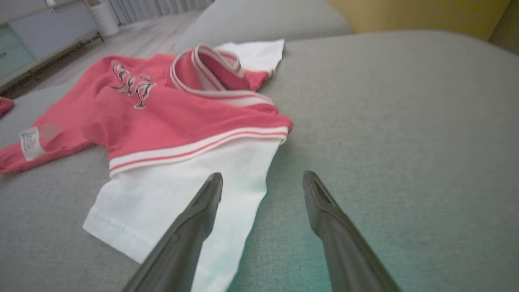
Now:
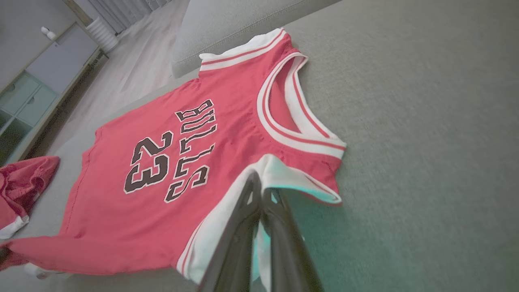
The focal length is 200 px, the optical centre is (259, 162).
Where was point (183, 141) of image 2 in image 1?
hidden
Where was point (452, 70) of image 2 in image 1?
[449, 92]
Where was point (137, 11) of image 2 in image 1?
[147, 11]
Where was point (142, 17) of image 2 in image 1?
[151, 17]
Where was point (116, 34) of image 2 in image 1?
[119, 24]
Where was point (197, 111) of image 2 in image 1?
hidden
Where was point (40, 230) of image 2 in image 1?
out of view
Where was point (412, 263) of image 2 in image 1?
[417, 249]
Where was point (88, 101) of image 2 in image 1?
[66, 75]
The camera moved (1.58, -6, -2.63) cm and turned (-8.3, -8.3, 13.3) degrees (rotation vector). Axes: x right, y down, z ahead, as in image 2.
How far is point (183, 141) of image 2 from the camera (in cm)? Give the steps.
Same point in image 1: hidden, so can't triangulate
Depth by eye ≈ 27.0 cm
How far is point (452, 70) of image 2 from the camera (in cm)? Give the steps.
Same point in image 1: (449, 92)
Lens distortion: too large to triangulate
Depth by eye ≈ 18.5 cm
